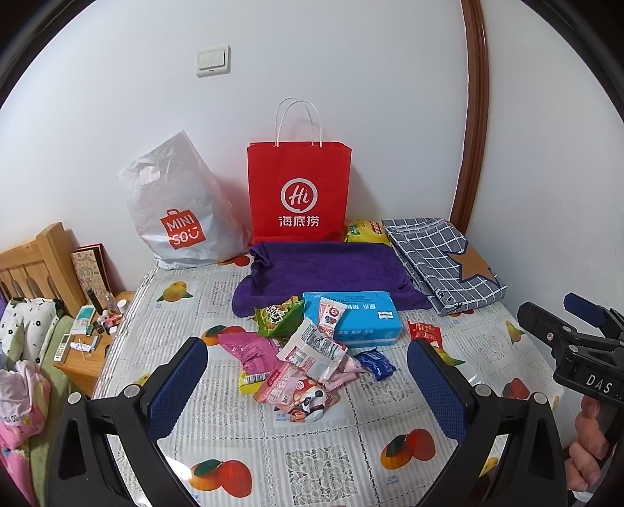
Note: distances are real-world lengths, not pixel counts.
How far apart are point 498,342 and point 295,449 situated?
1.438ft

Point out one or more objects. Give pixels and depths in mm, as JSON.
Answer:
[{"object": "pink packet", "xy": [252, 353], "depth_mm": 300}, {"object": "panda-print packet", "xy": [300, 396], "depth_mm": 265}, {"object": "purple towel", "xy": [328, 273], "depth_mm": 543}, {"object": "white packet", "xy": [312, 351], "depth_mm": 294}, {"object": "green packet", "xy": [279, 318], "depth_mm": 329}, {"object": "desk", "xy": [312, 464], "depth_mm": 222}]

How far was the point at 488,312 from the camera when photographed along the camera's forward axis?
1.458 ft

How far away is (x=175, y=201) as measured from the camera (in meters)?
0.425

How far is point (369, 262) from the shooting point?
0.576m

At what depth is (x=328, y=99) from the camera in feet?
1.659

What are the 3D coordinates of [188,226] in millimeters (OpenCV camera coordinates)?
(-267, -100, 483)

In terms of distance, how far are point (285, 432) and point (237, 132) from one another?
0.640 m

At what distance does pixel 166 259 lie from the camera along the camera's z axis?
521 millimetres

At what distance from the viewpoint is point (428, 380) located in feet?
0.273

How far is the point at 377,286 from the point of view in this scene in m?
0.507

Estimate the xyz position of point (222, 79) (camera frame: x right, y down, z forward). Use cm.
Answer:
(-21.5, -48.0, 43.0)

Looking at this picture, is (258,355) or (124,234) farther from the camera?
(124,234)

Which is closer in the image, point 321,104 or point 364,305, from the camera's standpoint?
point 364,305

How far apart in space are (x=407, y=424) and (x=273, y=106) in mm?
709

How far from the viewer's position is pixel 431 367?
0.082m

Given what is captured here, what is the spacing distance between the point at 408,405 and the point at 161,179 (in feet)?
1.872

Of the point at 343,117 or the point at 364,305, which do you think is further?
the point at 343,117
